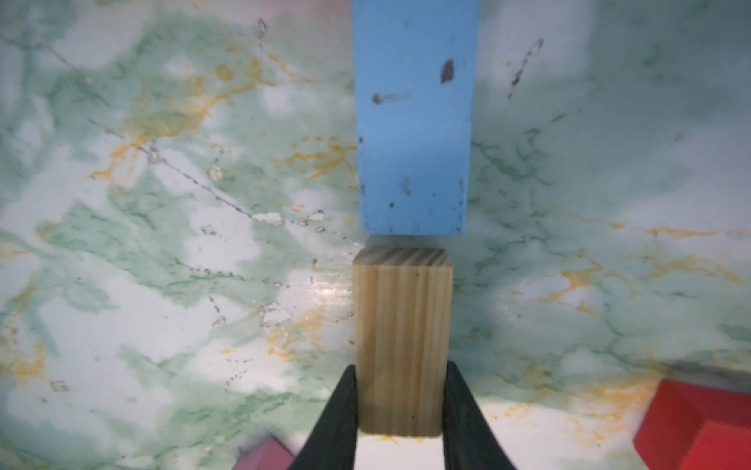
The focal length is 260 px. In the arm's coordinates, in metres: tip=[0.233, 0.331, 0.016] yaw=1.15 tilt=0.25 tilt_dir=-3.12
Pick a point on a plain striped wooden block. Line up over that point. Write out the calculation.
Plain striped wooden block: at (402, 337)
Going straight down, the gripper lands at: (391, 379)
Error right in the picture ≈ 0.004 m
Error up in the picture ≈ 0.025 m
Picture right, in the arm's axes = (cos(yaw), sin(yaw)) = (cos(1.15), sin(1.15)) = (0.408, 0.913)
Picture up, in the arm's axes = (-sin(yaw), cos(yaw)) = (-0.913, 0.408)
Move = error right × picture right + error up × picture up = 0.004 × (0.408, 0.913) + 0.025 × (-0.913, 0.408) = (-0.021, 0.014) m
Target = tip + move = (0.233, 0.331) + (-0.021, 0.014) = (0.212, 0.345) m
Length of the move = √((-0.021)² + 0.014²) = 0.025 m
Lined up before the move (within 0.02 m)? 0.025 ≥ 0.02, so no
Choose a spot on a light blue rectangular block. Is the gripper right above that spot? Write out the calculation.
Light blue rectangular block: at (412, 122)
Going straight down, the gripper lands at: (391, 379)
Error right in the picture ≈ 0.006 m
Error up in the picture ≈ 0.082 m
Picture right, in the arm's axes = (cos(yaw), sin(yaw)) = (cos(1.15), sin(1.15)) = (0.408, 0.913)
Picture up, in the arm's axes = (-sin(yaw), cos(yaw)) = (-0.913, 0.408)
Move = error right × picture right + error up × picture up = 0.006 × (0.408, 0.913) + 0.082 × (-0.913, 0.408) = (-0.072, 0.039) m
Target = tip + move = (0.233, 0.331) + (-0.072, 0.039) = (0.161, 0.370) m
Length of the move = √((-0.072)² + 0.039²) = 0.082 m
Lined up (within 0.02 m)? 0.082 ≥ 0.02, so no
